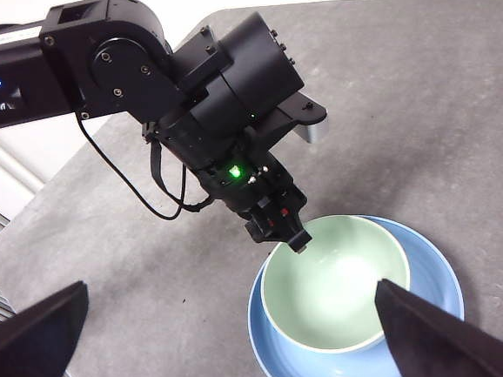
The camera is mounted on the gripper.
Left or right: which way must the jaws travel to line up with the plate at <437, 286>? Right.
Is the bowl at <333, 282> left or right of the robot hand? Right.
How far past the fingertips, in the pointing direction, is the plate at <437, 286>? A rough figure will do. 20 cm.
Forward gap along the tool axis between gripper tips and the bowl at <333, 282>? A rough figure will do. 24 cm.
